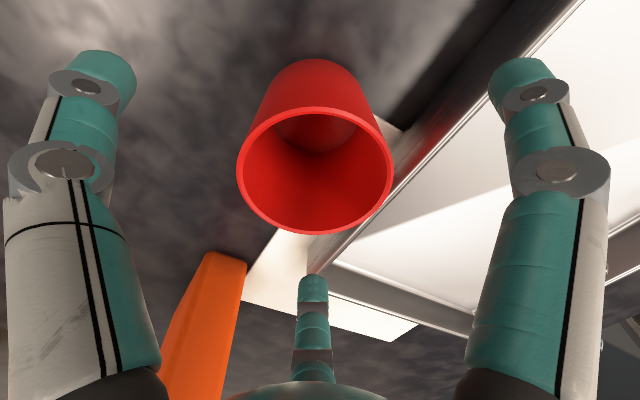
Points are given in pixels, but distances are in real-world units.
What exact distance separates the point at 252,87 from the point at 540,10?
184 millimetres

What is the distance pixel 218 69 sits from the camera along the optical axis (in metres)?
0.22

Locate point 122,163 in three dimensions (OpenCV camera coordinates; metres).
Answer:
(-0.175, -0.032, 0.270)

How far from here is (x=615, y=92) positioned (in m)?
0.23

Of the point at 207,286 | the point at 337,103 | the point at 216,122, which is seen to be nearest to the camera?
the point at 337,103

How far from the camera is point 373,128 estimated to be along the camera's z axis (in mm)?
148

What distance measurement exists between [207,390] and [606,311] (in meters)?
0.55

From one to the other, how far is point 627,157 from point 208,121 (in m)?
0.36

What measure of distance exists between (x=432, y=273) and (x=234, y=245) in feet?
0.78

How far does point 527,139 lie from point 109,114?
0.370 feet

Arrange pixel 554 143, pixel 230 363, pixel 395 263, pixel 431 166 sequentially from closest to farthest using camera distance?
pixel 554 143 < pixel 431 166 < pixel 395 263 < pixel 230 363

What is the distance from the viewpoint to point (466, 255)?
1.140ft

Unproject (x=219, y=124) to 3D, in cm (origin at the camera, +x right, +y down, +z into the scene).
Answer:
(-8.2, -6.1, 24.7)

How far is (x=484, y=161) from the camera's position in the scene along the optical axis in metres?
0.27

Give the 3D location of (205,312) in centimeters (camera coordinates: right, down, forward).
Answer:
(-10.9, 10.7, 28.9)

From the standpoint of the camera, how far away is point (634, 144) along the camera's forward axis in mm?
256

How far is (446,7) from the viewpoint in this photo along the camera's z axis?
197 millimetres

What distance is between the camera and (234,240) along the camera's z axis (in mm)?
337

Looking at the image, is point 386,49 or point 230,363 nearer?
point 386,49

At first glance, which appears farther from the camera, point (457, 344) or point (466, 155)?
point (457, 344)

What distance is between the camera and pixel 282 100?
6.13 inches

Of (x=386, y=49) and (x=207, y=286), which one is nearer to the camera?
(x=386, y=49)

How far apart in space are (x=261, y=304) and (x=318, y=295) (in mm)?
270
